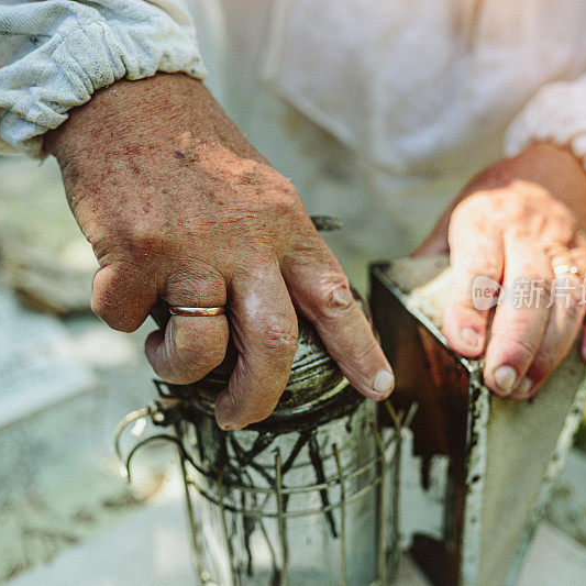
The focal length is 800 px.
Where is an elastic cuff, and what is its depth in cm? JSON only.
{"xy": [72, 78], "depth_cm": 32.7}
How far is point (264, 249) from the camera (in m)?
0.311
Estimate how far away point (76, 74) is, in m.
0.327
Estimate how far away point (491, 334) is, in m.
0.356
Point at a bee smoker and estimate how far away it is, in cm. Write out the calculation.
Pixel: (358, 452)
Edge pixels: (128, 475), (579, 419)
Apparent span = sqrt((579 - 128)^2 + (475 - 419)^2) = 454 px
Actual span ≈ 21.1 cm
Depth = focal length * actual span / apparent span = 800 * 21.1 / 454 = 37.2 cm
